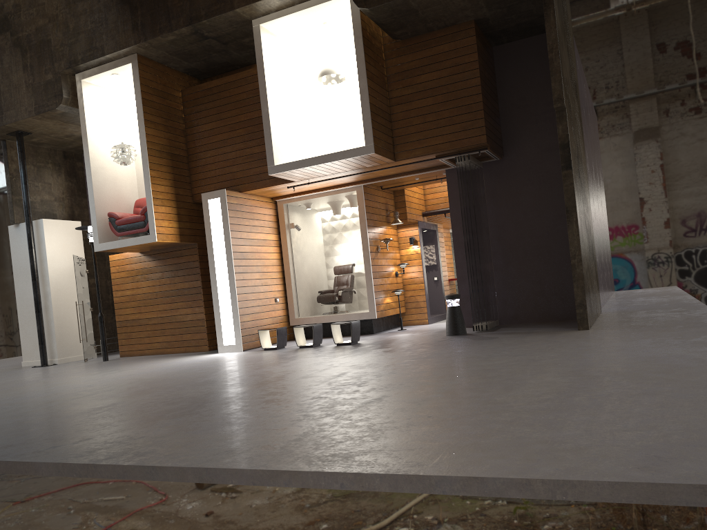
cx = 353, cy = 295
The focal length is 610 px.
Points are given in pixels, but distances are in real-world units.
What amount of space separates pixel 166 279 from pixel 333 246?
3.90 m

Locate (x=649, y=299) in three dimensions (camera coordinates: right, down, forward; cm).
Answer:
(682, 10, 1410)

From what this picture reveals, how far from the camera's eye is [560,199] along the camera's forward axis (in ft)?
35.4

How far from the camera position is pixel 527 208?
11.0 metres

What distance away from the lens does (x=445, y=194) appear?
14706mm

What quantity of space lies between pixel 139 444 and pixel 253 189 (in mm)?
8165

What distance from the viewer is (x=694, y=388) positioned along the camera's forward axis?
420 centimetres

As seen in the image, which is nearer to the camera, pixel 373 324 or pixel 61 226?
pixel 373 324

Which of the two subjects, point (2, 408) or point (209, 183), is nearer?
point (2, 408)

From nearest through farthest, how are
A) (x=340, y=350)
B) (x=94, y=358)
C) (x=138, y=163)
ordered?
(x=340, y=350), (x=138, y=163), (x=94, y=358)

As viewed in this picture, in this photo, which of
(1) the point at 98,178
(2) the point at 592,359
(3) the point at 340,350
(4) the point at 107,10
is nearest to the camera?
(2) the point at 592,359

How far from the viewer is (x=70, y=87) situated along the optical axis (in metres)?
12.0

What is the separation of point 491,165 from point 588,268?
9.02ft

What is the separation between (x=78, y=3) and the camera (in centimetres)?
1158

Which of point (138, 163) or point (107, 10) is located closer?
point (107, 10)

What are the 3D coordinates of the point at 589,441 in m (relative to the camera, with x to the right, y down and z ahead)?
(1.23, 0.76, 3.19)

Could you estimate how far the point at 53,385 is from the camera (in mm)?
8984

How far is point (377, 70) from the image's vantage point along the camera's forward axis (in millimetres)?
10200

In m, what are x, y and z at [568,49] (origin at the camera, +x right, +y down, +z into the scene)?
(3.63, -4.16, 10.32)

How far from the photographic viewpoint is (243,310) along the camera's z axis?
11.7 metres

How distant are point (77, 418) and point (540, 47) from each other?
31.3 ft

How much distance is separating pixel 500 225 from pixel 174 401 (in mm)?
7231

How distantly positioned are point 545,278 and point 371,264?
3.37 meters
